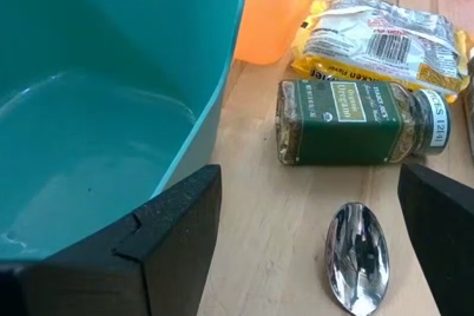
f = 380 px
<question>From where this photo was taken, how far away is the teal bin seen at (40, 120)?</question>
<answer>about 258mm</answer>
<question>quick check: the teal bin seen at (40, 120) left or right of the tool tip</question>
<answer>left</answer>
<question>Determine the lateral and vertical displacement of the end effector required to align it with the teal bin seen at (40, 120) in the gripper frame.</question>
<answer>173mm left, 39mm down</answer>
